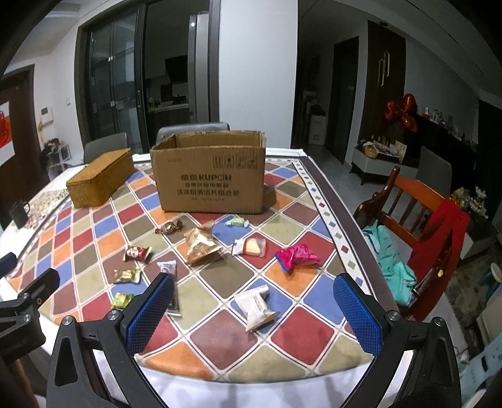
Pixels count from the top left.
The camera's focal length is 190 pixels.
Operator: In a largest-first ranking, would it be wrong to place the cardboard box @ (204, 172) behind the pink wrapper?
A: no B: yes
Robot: B
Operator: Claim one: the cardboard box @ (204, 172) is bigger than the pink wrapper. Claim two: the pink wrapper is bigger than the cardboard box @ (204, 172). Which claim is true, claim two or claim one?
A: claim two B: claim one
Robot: B
